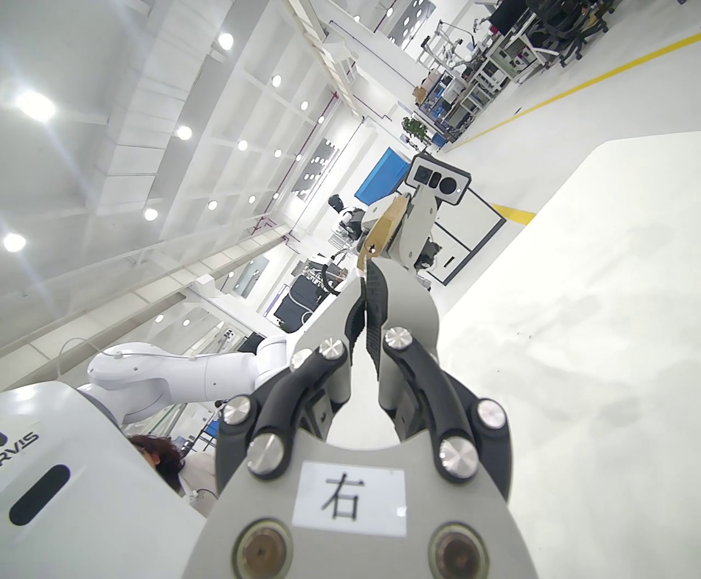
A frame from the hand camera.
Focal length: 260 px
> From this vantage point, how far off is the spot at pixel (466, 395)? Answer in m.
The camera is 0.077 m from the spot at pixel (466, 395).
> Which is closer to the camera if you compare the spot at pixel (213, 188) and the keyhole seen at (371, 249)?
The keyhole seen at (371, 249).
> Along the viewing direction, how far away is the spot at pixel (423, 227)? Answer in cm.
I'd estimate 20.5 cm.
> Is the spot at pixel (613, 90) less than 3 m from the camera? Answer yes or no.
yes
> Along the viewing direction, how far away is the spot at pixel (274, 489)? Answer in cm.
I'd say 5.1 cm.
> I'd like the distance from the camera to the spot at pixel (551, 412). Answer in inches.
I'd say 10.7 in.
